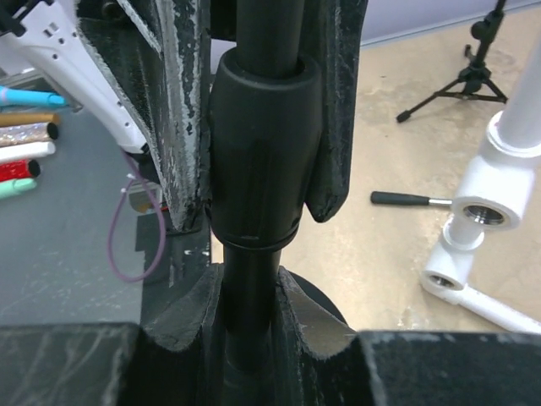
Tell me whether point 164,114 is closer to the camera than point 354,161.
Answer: yep
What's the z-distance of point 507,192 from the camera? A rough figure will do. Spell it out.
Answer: twenty-one centimetres
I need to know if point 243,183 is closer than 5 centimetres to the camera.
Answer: nope
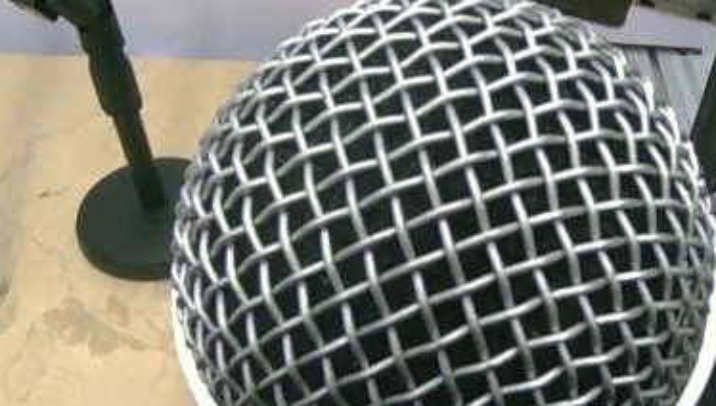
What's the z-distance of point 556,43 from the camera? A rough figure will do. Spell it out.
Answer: eight centimetres
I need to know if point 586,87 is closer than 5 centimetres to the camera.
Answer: nope
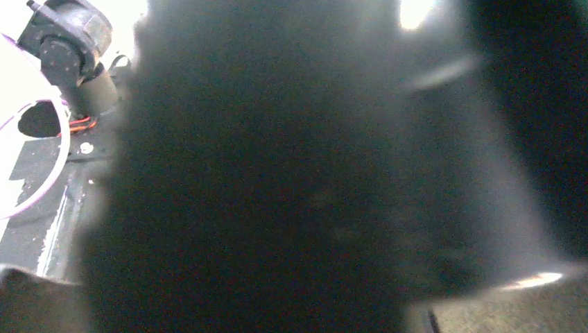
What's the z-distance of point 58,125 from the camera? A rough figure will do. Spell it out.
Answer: forty-one centimetres
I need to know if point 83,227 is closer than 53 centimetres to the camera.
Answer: yep
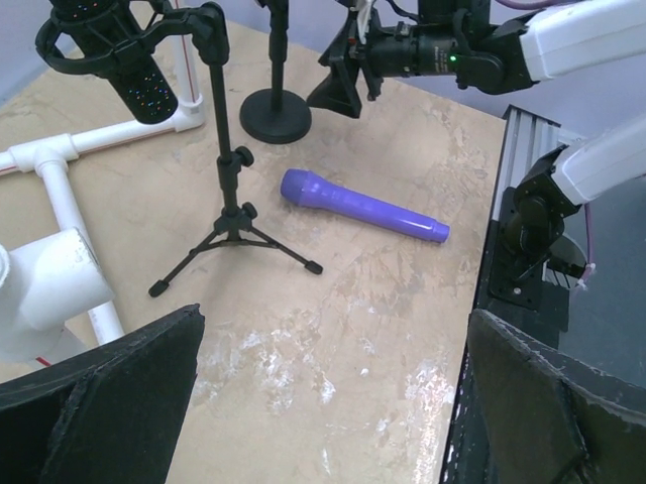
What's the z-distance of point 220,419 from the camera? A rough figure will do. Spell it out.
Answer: forty-five centimetres
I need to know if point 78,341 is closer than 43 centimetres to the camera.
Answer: yep
